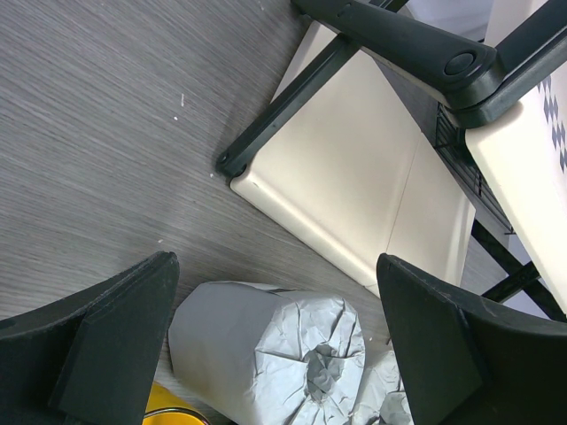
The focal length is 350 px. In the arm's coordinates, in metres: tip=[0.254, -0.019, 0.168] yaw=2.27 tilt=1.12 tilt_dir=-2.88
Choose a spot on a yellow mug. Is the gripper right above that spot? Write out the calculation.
Yellow mug: pixel (166, 409)
Going straight down, the gripper lands at: (144, 250)
Error right in the image ≈ -0.016 m, after correcting for the viewing angle (in raw pixels, the point is right of the landing spot)
Error up in the image ≈ -0.084 m
Image right, in the arm's axes = (cos(yaw), sin(yaw)) = (cos(2.27), sin(2.27)) = (-0.644, 0.765)
Image up, in the arm's axes = (-sin(yaw), cos(yaw)) = (-0.765, -0.644)
Move = error right × image right + error up × image up = -0.016 × (-0.644, 0.765) + (-0.084) × (-0.765, -0.644) = (0.075, 0.042) m
New position = tip + move = (0.254, -0.019) + (0.075, 0.042) = (0.329, 0.023) m
Distance to move = √(0.075² + 0.042²) = 0.086 m
Lined up (within 0.02 m)? 0.086 ≥ 0.02, so no
